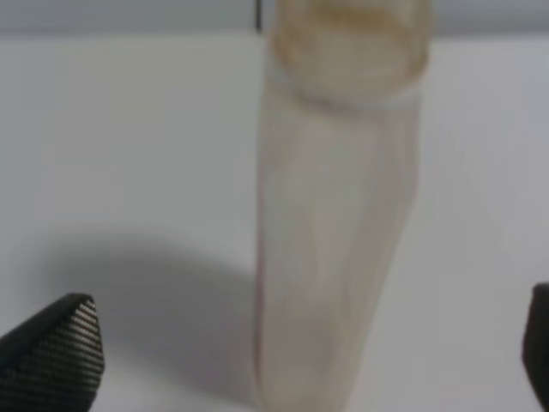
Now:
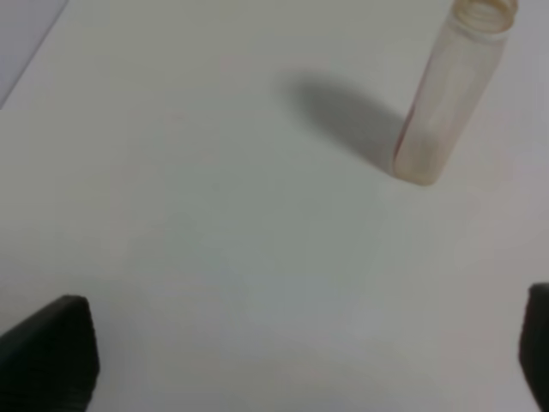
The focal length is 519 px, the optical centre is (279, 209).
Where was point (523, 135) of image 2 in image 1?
[467, 202]
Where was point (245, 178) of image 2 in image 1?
out of view
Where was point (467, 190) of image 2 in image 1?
[434, 331]
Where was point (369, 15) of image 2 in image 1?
[168, 64]
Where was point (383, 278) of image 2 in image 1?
out of view
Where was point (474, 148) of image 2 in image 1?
[409, 245]
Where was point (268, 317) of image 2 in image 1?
out of view
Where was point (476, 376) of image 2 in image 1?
out of view
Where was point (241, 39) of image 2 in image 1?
out of view
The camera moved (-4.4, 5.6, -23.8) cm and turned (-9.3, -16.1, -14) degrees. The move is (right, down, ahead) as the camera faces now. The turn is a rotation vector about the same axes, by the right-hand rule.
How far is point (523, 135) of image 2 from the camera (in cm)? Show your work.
Same point in image 1: (467, 202)
Lens distortion: small
Corrected for the turn = (467, 202) rotated by (9.3, 16.1, 14) degrees = (664, 183)
Parallax in x = 664 - 523 = 141 px
Pixels from centre = 664 - 279 = 385 px
Depth = (focal length × move right - pixels from centre × move ahead) / parallax = (519 × (-4.4) - 385 × (-23.8)) / 141 = (-2283.6 - (-9163)) / 141 = 6879.4 / 141 = 48.8 cm
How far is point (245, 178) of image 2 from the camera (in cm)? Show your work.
Same point in image 1: out of view, so can't triangulate
Depth ≈ 43.6 cm
